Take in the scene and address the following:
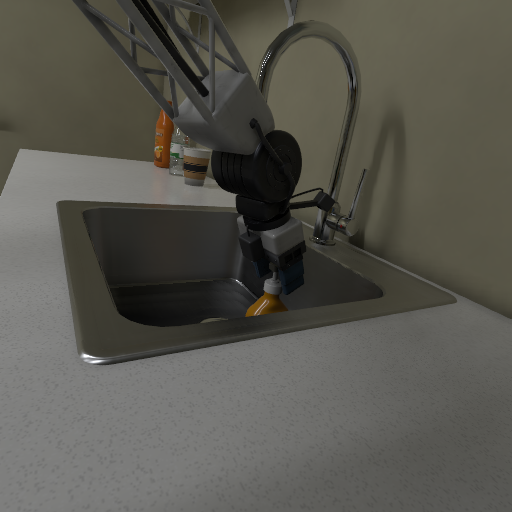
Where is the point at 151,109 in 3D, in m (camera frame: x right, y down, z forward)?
(-0.542, -0.760, 1.827)

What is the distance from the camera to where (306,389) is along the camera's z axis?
0.922 feet

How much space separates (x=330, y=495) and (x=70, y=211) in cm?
61.3

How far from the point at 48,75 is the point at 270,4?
114.8 centimetres

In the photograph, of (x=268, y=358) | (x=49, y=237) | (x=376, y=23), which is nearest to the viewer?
(x=268, y=358)

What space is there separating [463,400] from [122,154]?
1883mm

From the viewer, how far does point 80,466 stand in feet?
0.63

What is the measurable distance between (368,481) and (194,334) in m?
0.18

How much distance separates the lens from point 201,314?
70.5cm

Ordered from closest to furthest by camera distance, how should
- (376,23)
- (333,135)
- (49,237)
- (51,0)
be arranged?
(49,237), (376,23), (333,135), (51,0)

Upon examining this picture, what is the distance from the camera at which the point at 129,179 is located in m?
1.05

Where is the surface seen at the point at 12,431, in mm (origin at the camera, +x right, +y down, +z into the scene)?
(-142, 102, 205)

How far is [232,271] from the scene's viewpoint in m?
0.89

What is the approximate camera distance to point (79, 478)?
0.19 m

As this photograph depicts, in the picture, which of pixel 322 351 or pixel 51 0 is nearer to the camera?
pixel 322 351

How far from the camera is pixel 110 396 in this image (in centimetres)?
24.2

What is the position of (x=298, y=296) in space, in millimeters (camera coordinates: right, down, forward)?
(83, 79, 691)

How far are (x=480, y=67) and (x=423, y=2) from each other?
0.556 ft

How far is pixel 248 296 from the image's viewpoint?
817 mm

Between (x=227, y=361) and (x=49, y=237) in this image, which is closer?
(x=227, y=361)

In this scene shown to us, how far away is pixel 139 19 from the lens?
11.37 inches

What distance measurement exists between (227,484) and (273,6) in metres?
1.10

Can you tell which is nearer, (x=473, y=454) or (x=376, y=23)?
(x=473, y=454)
